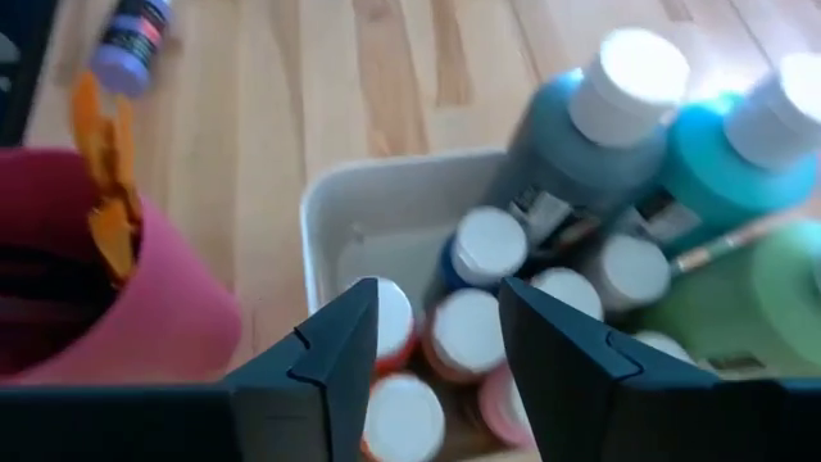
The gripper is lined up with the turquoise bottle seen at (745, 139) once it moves ten centimetres to the right and four centimetres up.
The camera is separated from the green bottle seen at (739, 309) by thirteen centimetres.
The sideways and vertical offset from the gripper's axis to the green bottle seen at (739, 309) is nine centimetres to the right and one centimetre down.
